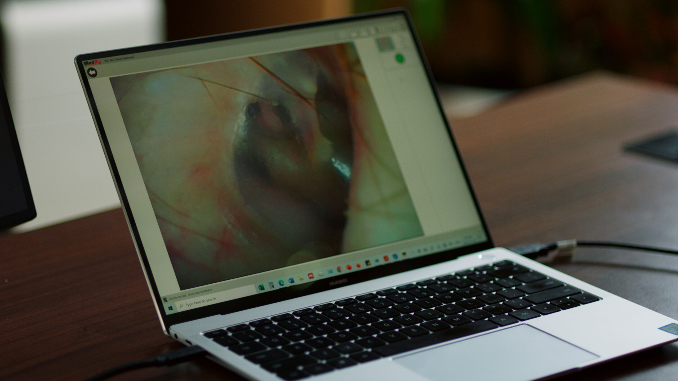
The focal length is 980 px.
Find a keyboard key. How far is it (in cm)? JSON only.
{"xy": [435, 338], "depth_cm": 63.8}
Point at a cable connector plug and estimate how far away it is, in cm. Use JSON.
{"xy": [548, 251], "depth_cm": 78.0}
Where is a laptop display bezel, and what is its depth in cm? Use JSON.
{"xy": [289, 290], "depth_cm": 69.4}
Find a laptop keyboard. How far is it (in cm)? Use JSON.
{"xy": [399, 320], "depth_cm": 66.0}
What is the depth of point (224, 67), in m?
0.73
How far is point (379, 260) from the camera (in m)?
0.73
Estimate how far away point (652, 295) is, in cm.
71.3
